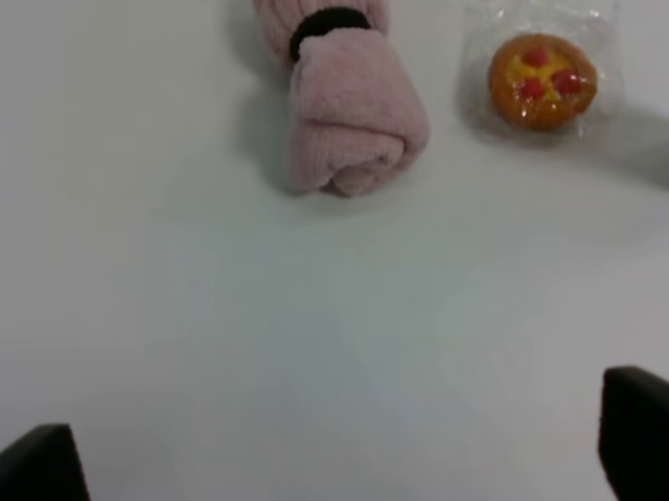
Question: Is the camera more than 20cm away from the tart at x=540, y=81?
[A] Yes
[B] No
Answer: A

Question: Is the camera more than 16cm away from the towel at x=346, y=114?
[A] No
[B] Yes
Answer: B

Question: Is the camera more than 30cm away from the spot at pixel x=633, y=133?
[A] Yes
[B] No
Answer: A

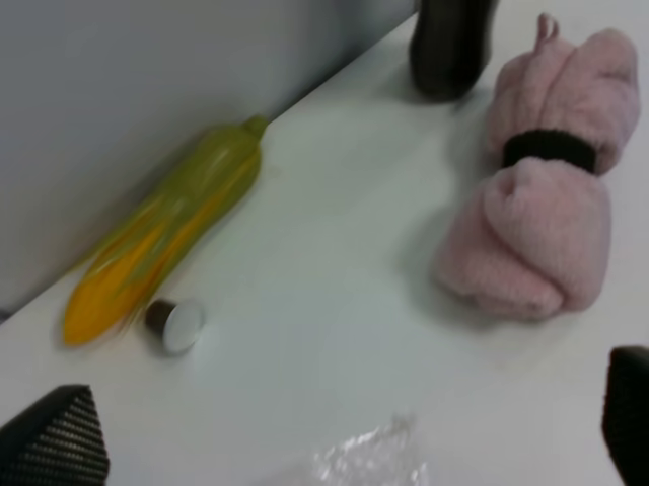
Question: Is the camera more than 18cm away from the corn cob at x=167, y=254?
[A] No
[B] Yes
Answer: B

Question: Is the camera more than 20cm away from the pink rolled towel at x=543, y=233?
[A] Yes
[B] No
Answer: A

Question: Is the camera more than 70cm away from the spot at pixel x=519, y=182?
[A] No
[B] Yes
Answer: A

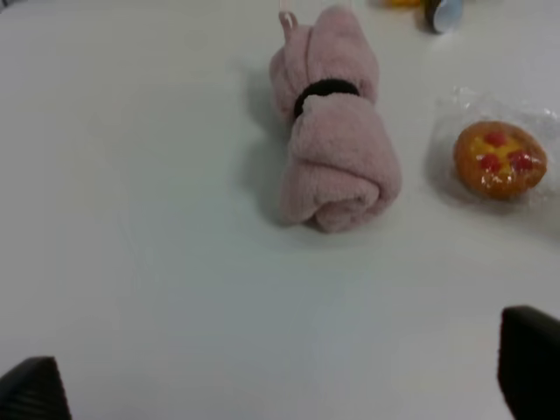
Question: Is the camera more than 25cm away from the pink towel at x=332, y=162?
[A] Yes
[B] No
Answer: A

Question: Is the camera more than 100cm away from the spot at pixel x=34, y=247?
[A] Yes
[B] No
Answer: B

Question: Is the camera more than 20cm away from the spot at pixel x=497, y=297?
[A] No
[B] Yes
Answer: B

